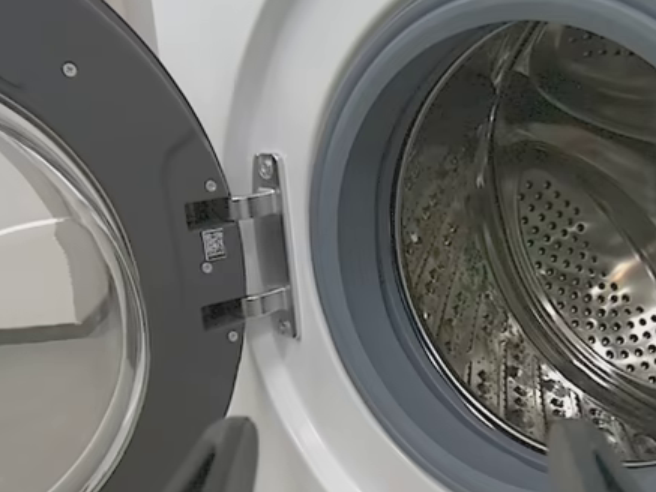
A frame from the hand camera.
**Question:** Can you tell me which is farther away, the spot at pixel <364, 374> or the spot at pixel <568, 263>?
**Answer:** spot at pixel <568, 263>

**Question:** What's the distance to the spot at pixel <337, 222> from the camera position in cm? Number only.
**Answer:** 53.7

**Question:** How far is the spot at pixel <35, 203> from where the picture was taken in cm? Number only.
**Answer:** 47.2

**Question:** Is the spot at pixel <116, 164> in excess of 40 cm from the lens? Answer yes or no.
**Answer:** Yes

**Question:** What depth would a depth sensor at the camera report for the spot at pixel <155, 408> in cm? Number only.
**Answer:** 52.2

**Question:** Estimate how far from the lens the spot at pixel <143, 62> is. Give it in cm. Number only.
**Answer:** 50.2

